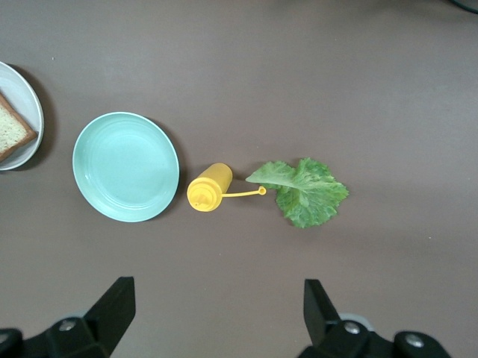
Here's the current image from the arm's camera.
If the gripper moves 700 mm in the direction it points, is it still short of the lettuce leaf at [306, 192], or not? no
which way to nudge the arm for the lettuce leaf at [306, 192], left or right I'd say right.
